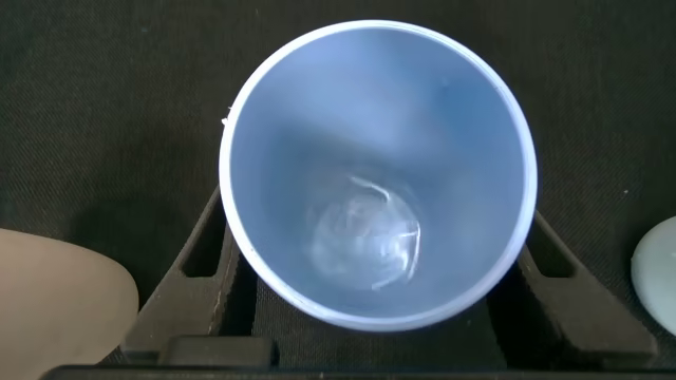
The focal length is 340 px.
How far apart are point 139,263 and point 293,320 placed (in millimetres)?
94

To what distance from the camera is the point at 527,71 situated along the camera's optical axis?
203mm

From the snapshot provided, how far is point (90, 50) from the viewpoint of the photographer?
8.99 inches

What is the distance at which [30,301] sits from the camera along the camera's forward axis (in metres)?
0.113

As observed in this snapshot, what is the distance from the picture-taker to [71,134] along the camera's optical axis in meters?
0.215

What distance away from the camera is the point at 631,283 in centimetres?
17.6

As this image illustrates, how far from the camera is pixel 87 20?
0.234 metres

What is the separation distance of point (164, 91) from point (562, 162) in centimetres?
24.3

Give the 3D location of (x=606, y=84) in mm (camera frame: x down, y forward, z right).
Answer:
(-61, 198, 161)

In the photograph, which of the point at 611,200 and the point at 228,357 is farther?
the point at 611,200

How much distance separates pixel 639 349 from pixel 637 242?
0.157 m

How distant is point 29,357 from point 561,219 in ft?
0.786

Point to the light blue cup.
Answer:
[377, 173]

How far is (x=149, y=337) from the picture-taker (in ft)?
0.218

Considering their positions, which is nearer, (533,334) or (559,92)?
(533,334)

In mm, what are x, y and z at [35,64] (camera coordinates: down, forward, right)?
(-84, 229, -200)

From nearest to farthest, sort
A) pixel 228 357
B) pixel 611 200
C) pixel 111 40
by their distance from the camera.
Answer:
pixel 228 357, pixel 611 200, pixel 111 40

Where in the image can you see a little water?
[363, 238]

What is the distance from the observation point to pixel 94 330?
144 mm
